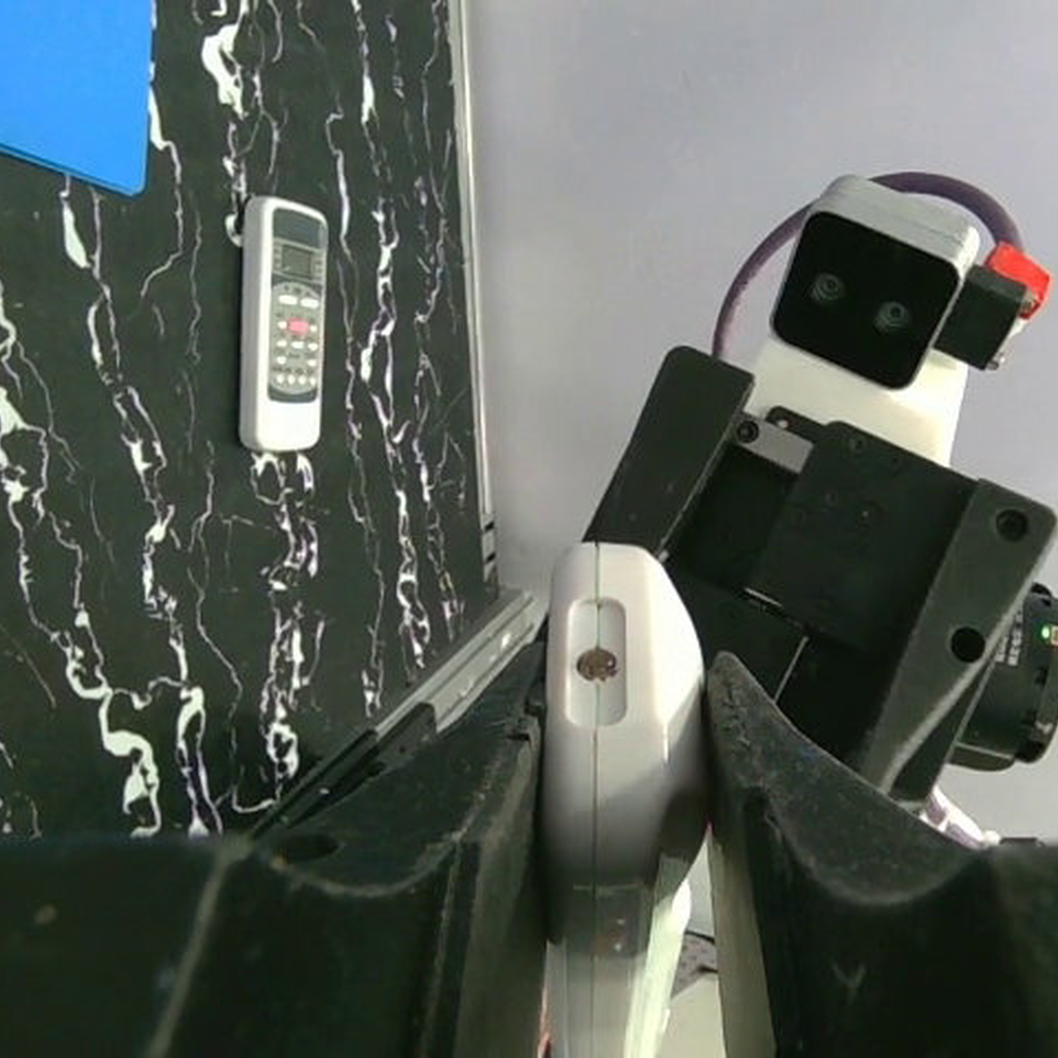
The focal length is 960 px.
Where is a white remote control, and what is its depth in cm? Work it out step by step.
Pixel: (287, 232)
Endpoints: (281, 451), (286, 202)
Span in the image = sqrt((286 - 281)^2 + (451 - 202)^2) = 249 px
Real span: about 13.3 cm
Depth = focal length * real span / span in the image = 960 * 13.3 / 249 = 51.3 cm
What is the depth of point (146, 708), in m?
0.47
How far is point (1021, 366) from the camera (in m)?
0.68
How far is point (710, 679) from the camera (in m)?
0.12
